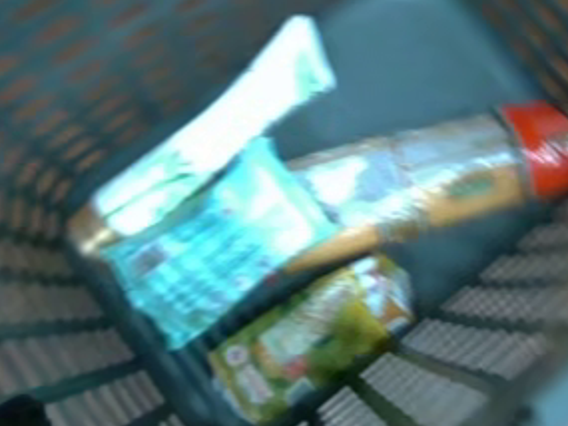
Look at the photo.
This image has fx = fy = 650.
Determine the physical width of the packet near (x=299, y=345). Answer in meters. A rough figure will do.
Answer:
0.06 meters.
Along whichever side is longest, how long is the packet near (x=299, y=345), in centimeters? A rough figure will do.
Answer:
14 centimeters.
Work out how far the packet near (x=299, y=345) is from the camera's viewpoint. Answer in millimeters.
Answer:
414 millimeters.
